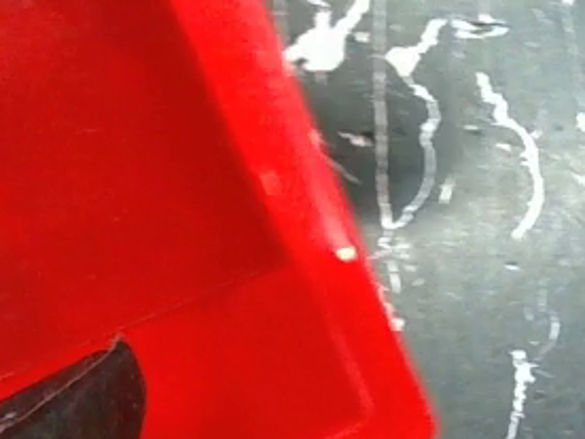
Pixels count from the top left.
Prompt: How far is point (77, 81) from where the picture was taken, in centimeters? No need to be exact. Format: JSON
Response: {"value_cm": 20}

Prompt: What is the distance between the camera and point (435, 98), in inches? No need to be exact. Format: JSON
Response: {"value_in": 8}

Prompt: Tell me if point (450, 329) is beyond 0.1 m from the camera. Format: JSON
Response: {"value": true}

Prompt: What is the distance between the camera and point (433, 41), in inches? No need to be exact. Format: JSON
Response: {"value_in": 8}

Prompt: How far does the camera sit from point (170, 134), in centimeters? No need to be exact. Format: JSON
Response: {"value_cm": 20}

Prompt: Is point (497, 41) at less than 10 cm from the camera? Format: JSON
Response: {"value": false}

